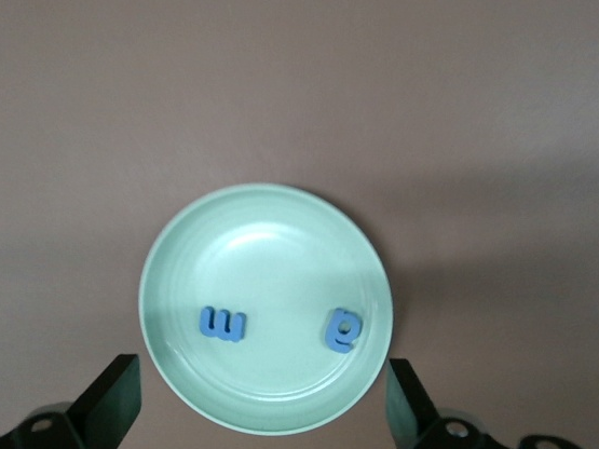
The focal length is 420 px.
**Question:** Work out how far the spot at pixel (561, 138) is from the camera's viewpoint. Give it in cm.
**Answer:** 30.9

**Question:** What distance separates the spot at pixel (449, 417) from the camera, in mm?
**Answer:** 111

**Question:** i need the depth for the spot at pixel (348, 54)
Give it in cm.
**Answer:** 32.1

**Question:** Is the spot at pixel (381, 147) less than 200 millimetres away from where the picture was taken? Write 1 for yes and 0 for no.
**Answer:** 0

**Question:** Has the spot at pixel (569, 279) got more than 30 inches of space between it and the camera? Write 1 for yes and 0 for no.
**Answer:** 0

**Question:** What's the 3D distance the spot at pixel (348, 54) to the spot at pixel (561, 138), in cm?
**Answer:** 17.0

